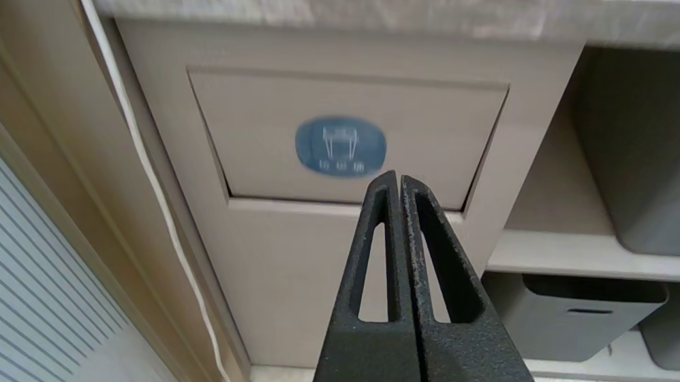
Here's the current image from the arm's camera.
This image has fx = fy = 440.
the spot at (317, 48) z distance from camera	40 centimeters
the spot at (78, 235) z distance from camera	48 centimeters
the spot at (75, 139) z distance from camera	43 centimeters
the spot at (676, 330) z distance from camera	88 centimeters
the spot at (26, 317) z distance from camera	43 centimeters
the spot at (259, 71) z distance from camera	42 centimeters
